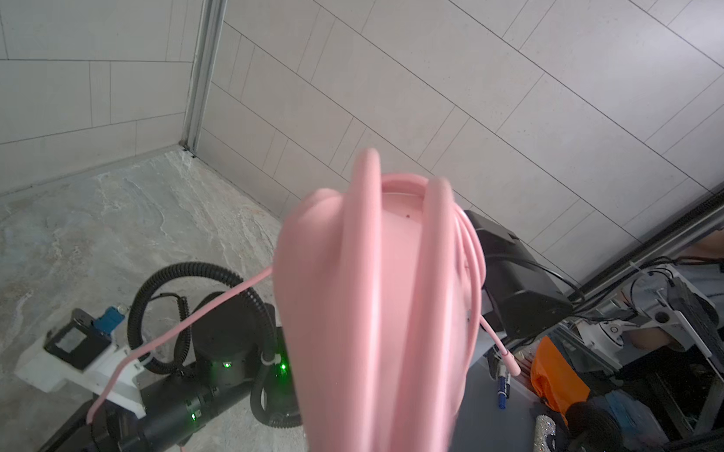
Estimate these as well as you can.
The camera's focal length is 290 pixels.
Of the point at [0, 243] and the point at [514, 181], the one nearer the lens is the point at [0, 243].
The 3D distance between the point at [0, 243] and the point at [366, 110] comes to 0.67 m.
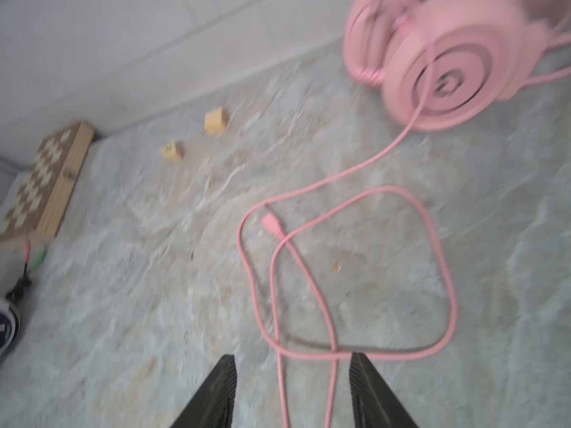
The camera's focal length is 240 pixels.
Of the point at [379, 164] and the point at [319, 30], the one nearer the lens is the point at [379, 164].
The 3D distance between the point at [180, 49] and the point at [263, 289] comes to 0.39 m.
